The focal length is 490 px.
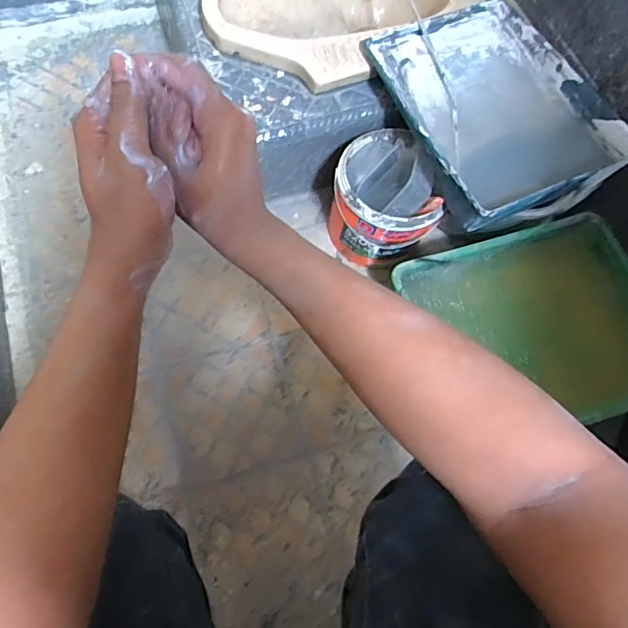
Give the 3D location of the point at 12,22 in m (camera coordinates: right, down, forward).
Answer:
(-0.686, -0.663, 0.971)

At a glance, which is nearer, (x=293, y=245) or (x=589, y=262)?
(x=293, y=245)

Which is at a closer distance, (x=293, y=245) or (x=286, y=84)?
(x=293, y=245)

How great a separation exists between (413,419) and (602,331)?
0.758m

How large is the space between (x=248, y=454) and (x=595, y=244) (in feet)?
2.259

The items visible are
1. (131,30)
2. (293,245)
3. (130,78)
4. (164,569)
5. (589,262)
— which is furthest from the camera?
(131,30)

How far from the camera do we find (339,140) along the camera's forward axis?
82.7 centimetres

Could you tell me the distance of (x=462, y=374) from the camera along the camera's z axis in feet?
1.027

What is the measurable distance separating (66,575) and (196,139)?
276 millimetres

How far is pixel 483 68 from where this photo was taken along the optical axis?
2.601 feet

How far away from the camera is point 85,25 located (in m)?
1.018

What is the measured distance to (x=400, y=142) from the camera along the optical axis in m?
0.818

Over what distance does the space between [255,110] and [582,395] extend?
812mm

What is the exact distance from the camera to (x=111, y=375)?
1.020 ft

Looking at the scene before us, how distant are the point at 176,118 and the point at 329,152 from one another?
1.963ft

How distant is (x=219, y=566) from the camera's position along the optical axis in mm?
763

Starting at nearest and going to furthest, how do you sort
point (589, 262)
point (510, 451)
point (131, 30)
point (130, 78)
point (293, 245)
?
point (130, 78) < point (510, 451) < point (293, 245) < point (589, 262) < point (131, 30)

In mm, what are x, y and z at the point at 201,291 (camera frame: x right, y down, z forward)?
(-207, -43, 869)

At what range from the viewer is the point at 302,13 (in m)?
0.909

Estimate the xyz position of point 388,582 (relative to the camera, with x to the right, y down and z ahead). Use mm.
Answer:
(51, 191, 383)

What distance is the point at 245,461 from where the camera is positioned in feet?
2.670

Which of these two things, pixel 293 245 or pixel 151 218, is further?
pixel 293 245

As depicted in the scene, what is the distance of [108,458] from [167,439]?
20.92 inches
